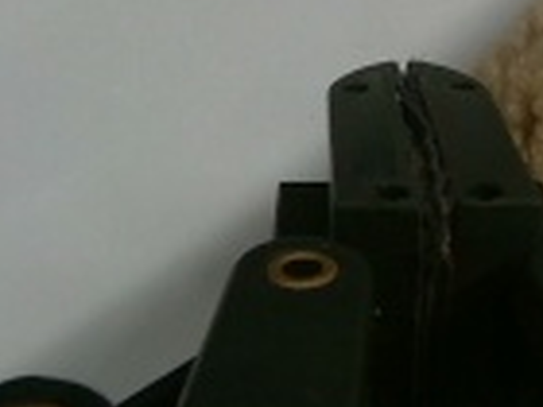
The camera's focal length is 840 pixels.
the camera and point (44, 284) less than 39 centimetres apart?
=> Yes
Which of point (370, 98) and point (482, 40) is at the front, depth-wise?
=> Point (370, 98)
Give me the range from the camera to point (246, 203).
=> 19.5 centimetres
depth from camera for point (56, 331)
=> 17.5 centimetres
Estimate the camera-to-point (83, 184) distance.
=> 19.4 centimetres
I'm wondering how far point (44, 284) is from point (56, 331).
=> 1.1 centimetres
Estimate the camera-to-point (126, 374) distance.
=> 17.1 centimetres
